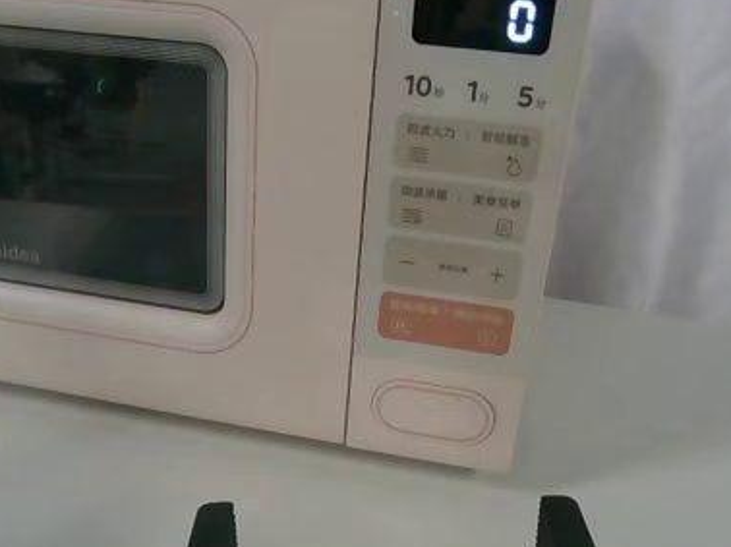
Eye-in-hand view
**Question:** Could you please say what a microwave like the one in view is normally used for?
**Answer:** Heating or cooking food

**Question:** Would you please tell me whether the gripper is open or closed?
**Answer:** It is open

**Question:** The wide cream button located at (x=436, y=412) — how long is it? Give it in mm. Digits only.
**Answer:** 58

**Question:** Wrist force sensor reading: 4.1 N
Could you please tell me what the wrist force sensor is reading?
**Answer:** The wrist force sensor is reading 4.1 N.

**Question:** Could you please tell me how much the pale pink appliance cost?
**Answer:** Sorry, I can't tell its price from the photo.

